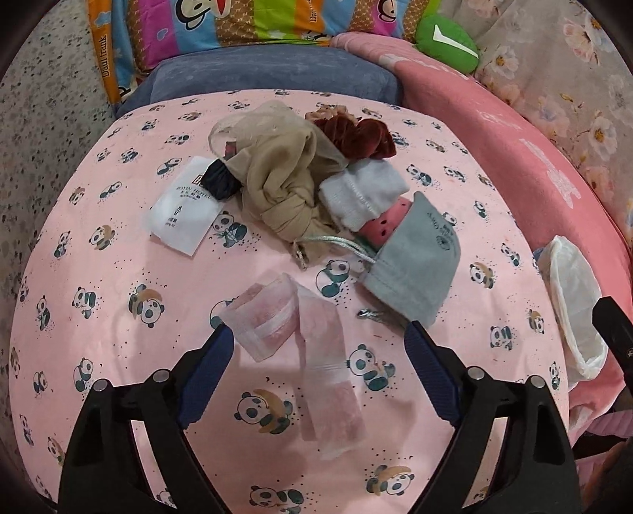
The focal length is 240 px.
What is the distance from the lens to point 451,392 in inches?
2.50

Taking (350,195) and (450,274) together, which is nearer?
(350,195)

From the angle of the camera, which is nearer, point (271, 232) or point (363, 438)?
point (363, 438)

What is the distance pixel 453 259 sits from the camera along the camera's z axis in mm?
176

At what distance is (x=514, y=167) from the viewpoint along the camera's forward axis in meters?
0.371

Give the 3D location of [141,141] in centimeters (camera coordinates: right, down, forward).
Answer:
(-24.9, -16.3, 25.0)

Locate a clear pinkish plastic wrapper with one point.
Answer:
(301, 340)

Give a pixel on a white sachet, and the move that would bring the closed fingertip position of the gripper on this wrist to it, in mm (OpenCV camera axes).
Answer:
[184,210], offset (-111, -74, 49)

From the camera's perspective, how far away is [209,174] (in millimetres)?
183

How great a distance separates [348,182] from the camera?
150mm

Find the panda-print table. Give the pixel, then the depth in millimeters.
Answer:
(119, 316), 138 millimeters

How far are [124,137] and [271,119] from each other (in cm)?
31.5

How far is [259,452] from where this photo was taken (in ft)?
0.368

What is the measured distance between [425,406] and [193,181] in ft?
0.885

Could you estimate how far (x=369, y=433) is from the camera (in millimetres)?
127

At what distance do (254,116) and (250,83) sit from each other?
1.430 feet

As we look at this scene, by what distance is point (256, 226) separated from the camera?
196 mm

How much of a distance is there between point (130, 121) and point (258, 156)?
1.237 feet

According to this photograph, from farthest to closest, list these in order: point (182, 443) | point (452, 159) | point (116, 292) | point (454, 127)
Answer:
point (454, 127) > point (452, 159) > point (116, 292) > point (182, 443)

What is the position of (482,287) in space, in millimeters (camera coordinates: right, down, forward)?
(161, 30, 198)
